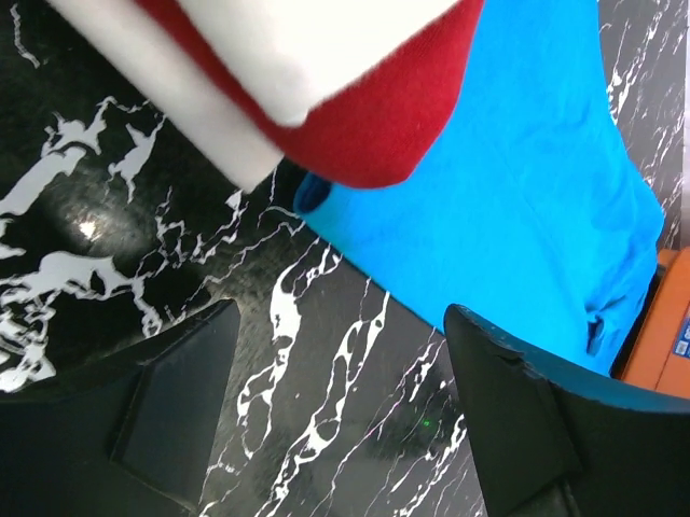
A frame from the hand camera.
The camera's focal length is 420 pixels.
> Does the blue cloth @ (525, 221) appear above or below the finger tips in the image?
The blue cloth @ (525, 221) appears above the finger tips in the image.
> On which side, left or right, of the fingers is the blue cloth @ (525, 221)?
For the blue cloth, it's right.
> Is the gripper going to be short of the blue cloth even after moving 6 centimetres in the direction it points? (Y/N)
Y.
